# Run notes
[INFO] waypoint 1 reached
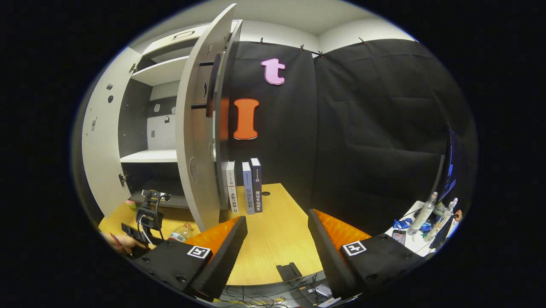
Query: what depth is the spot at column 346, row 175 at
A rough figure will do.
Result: 85 cm or so.
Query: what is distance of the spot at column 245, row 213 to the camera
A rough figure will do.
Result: Looks like 63 cm.
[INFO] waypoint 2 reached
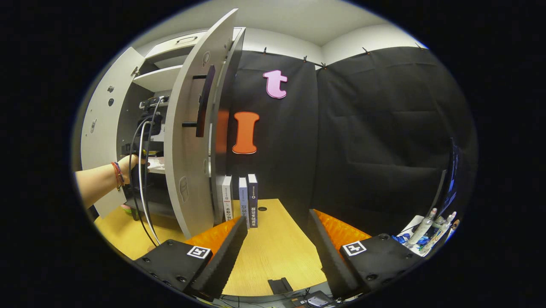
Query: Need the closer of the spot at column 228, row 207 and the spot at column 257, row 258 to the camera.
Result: The spot at column 257, row 258 is the nearer one.
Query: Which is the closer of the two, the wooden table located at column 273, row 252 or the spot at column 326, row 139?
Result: The wooden table located at column 273, row 252, by the look of it.
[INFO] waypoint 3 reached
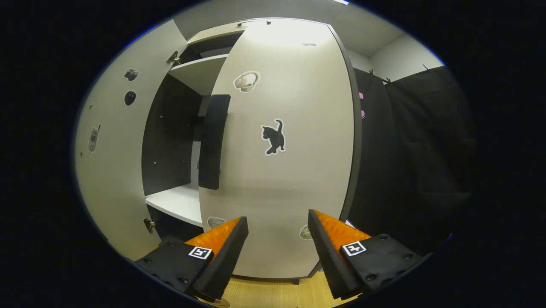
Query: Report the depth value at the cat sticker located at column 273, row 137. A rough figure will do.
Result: Looks like 21 cm.
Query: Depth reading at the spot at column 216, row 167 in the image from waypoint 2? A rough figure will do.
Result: Its depth is about 44 cm.
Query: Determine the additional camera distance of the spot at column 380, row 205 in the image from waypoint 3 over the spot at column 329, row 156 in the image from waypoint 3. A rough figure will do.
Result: 46 cm behind.
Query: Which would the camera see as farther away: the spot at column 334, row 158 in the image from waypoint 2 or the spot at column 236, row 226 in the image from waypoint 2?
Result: The spot at column 334, row 158 in the image from waypoint 2 is further.
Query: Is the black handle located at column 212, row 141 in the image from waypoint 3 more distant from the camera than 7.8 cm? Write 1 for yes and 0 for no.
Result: 1
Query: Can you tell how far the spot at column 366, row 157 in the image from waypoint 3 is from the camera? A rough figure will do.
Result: Roughly 70 cm from the viewpoint.
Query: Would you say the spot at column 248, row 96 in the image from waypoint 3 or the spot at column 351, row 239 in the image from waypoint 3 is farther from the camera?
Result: The spot at column 248, row 96 in the image from waypoint 3 is the farther one.
